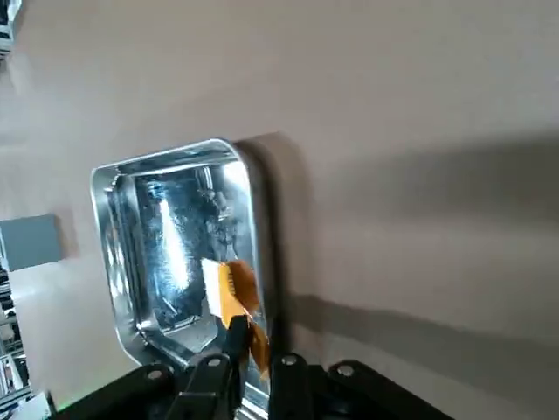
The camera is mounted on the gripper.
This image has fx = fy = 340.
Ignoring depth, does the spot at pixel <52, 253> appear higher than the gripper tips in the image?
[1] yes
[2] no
1

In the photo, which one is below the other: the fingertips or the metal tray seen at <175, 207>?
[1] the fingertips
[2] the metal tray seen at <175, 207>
1

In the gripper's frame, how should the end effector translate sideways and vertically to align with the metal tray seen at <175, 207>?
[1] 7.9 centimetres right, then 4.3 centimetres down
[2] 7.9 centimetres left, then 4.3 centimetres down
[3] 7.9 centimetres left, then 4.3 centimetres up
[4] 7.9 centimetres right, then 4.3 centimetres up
3

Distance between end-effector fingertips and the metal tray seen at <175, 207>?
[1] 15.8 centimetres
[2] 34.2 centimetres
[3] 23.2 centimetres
1

